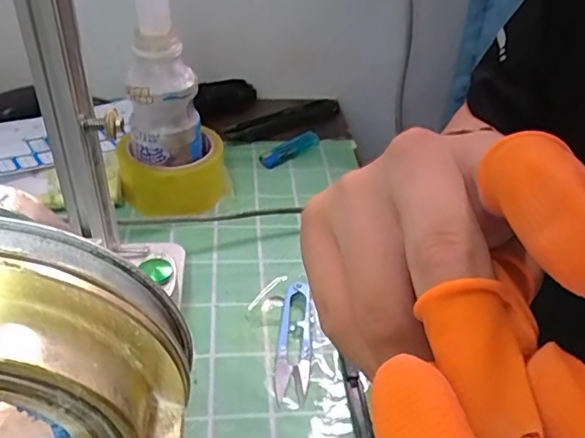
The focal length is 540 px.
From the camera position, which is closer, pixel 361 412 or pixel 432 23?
pixel 361 412

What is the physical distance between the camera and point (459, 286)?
0.130 meters

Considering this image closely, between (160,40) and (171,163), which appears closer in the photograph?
(160,40)

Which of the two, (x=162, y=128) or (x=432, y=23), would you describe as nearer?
(x=162, y=128)

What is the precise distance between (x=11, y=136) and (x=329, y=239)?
1.615ft

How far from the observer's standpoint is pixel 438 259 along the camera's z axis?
13.5 cm

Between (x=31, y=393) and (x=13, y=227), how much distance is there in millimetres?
48

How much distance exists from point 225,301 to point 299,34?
1.453 feet

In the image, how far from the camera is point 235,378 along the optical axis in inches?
14.37

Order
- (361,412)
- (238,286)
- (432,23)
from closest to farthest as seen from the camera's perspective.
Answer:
(361,412) → (238,286) → (432,23)

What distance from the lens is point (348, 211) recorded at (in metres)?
0.179

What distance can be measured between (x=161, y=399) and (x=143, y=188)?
0.323 m

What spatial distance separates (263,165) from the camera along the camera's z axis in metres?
0.569

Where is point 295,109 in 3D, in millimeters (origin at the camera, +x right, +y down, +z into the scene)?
(4, -130, 643)

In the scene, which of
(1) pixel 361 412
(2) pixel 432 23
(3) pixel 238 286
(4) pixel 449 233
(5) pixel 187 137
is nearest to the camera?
(4) pixel 449 233

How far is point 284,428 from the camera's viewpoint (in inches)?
13.26

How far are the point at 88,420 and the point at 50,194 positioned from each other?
379 mm

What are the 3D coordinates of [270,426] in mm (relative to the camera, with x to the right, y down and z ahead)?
(-14, 130, 339)

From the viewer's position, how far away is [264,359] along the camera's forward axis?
0.379 m

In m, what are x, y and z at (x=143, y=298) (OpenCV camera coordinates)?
(-0.049, 0.026, 0.177)

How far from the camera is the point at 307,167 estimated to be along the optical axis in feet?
1.912

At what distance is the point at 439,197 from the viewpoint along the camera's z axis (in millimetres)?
153

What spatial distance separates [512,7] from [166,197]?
0.423m
